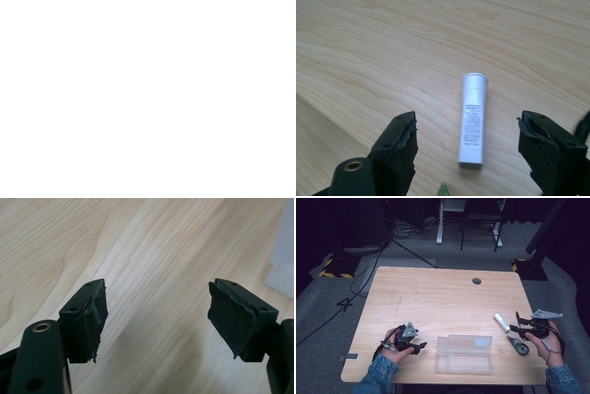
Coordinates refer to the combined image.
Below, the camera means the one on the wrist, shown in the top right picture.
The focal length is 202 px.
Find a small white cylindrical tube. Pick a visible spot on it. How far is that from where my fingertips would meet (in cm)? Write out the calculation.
Where the fingertips would meet: at (466, 122), depth ~ 11.2 cm
Small white cylindrical tube: at (472, 120), depth ~ 17.3 cm
Forward = object depth - fingertip depth = 17.3 - 11.2 = 6.1 cm
Right of the fingertips ~ 1.0 cm
Down from the fingertips ~ 0.2 cm
Distance = sqrt(forward**2 + right**2 + down**2) = sqrt(6.1**2 + 1.0**2 + 0.2**2) = 6.2 cm
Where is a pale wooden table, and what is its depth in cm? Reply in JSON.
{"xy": [533, 42], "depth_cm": 25.5}
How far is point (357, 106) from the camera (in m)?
0.22
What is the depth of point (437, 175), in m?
0.17
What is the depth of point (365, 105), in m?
0.22
